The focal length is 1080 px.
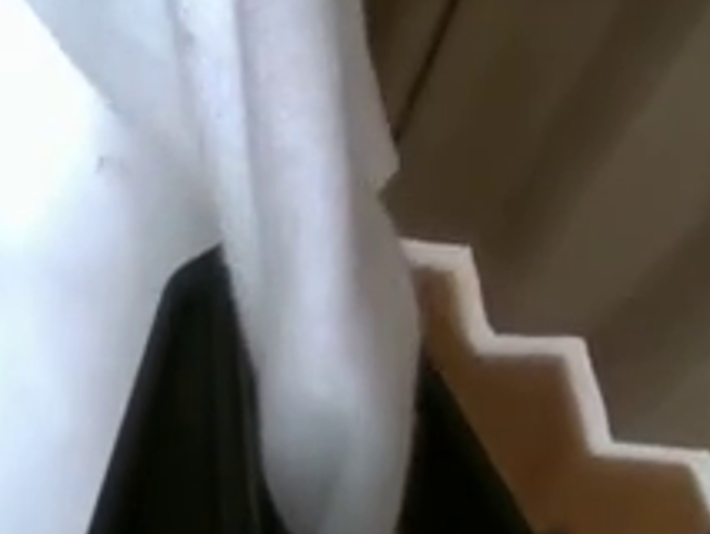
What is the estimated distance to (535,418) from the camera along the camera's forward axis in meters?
1.288

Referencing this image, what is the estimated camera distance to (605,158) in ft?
3.655

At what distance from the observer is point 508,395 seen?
129.4cm

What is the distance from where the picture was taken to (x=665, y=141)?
1048mm

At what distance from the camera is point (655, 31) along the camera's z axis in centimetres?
95.9

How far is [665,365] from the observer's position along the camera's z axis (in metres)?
1.313

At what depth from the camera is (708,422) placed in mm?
1356

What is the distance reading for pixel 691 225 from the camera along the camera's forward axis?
1114mm

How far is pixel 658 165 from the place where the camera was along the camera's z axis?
1.076 metres
